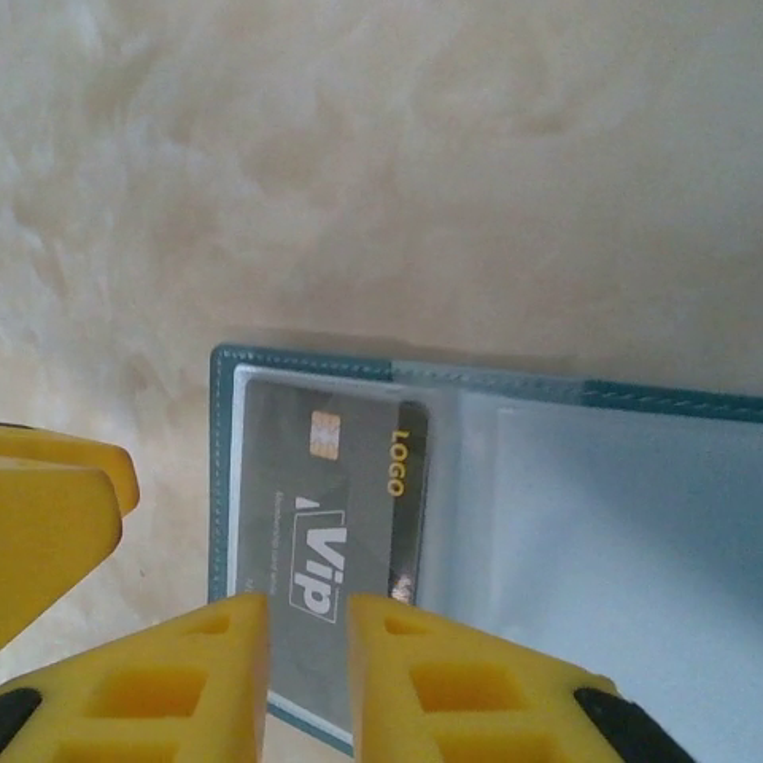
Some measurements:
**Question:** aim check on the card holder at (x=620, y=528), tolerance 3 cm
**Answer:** Nope

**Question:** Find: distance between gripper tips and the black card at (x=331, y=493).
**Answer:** Estimated at 6 cm.

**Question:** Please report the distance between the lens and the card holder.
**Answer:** Depth: 11 cm.

